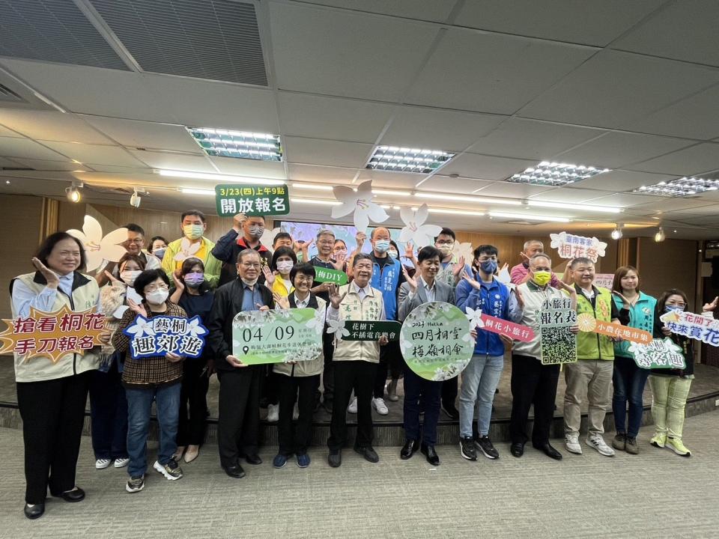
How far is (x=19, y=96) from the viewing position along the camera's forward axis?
2441 millimetres

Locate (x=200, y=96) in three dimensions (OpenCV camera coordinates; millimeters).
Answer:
(-1087, -1184, 2346)

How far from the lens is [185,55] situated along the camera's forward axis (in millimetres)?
1883

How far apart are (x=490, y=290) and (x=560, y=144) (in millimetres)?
1478

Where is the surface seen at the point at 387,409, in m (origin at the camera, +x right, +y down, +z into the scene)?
(0.24, 1.22, 2.99)

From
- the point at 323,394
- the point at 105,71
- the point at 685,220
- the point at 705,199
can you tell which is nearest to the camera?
the point at 105,71

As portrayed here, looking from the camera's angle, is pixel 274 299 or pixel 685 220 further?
pixel 685 220

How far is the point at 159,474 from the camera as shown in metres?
2.22

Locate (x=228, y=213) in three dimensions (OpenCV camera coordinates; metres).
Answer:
(-0.99, -0.42, 2.61)

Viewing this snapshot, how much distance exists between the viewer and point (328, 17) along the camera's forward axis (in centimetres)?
158

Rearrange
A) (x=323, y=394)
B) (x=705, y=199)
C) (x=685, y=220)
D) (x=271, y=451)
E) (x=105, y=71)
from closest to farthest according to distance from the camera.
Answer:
(x=105, y=71) → (x=271, y=451) → (x=323, y=394) → (x=705, y=199) → (x=685, y=220)

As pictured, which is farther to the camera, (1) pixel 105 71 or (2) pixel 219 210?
(2) pixel 219 210

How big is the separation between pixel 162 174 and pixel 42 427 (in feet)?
10.9

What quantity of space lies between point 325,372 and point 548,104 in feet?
8.59

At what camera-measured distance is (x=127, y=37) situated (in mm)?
1758

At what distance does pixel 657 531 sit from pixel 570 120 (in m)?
2.62

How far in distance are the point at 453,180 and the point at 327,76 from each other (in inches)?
95.8

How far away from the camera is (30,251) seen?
6129 millimetres

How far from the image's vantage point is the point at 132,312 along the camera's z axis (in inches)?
78.8

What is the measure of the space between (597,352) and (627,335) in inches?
9.4

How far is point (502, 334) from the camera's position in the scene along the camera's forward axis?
2391 mm

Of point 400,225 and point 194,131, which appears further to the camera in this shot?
point 400,225

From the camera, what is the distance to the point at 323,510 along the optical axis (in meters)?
1.95
